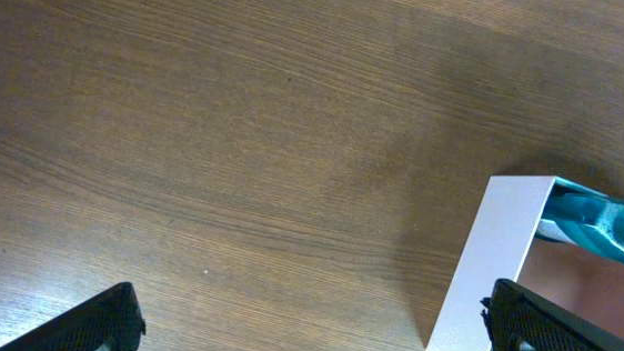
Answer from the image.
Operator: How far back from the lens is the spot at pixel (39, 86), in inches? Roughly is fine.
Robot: In this image, the depth of the spot at pixel (39, 86) is roughly 14in.
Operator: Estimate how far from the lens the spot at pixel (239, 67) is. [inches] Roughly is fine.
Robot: The z-distance from the camera to the spot at pixel (239, 67) is 14in.
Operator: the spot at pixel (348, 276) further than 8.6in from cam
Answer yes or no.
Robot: Yes
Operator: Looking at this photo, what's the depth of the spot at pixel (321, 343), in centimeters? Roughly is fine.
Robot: The distance from the camera to the spot at pixel (321, 343) is 36cm.
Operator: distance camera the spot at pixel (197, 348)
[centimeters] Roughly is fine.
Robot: The depth of the spot at pixel (197, 348) is 35cm.
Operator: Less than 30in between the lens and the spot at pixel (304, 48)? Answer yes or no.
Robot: Yes
